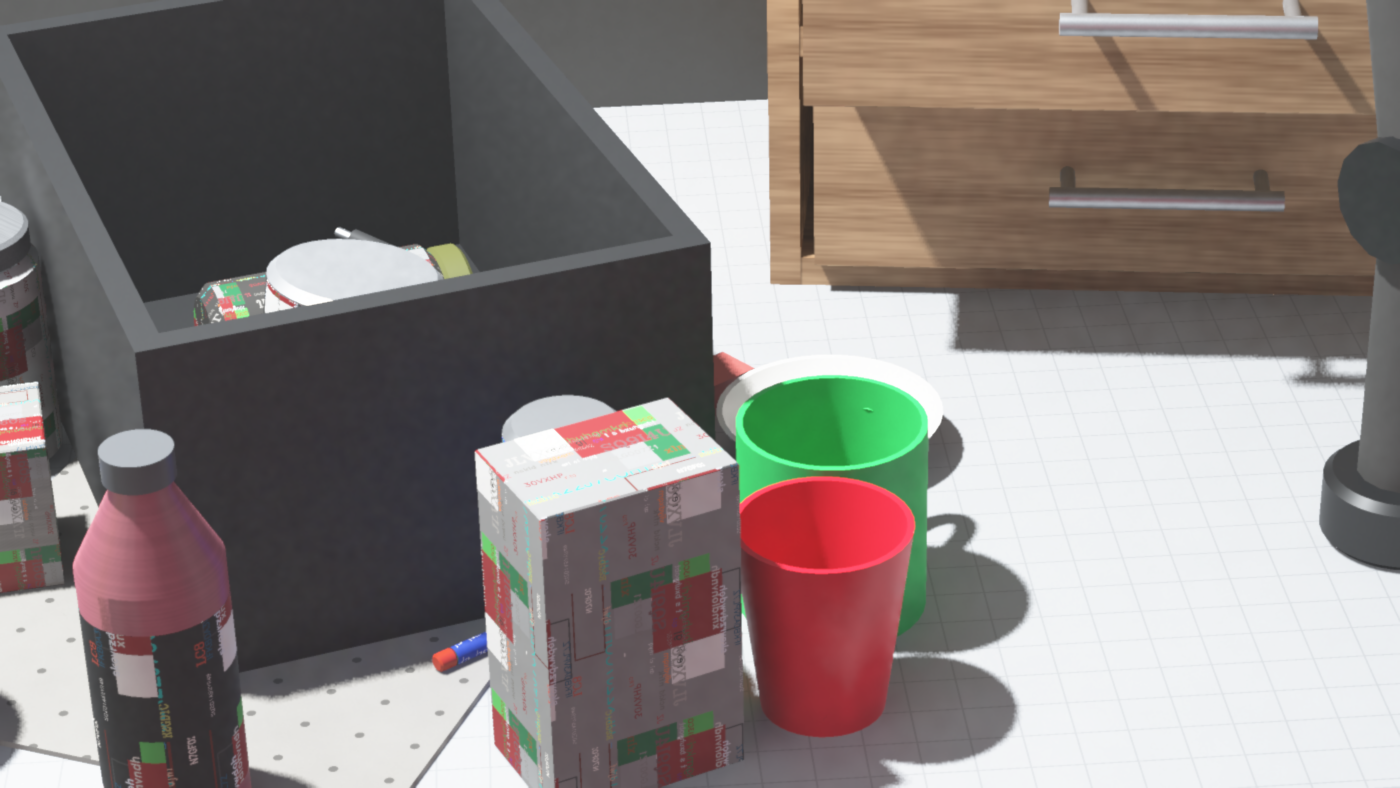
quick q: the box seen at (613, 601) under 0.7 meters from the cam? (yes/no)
No
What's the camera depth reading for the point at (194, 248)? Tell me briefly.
1.76 meters.
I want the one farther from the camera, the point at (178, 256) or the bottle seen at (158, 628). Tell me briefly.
The point at (178, 256).
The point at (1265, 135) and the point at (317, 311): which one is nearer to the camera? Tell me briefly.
The point at (317, 311) is closest.
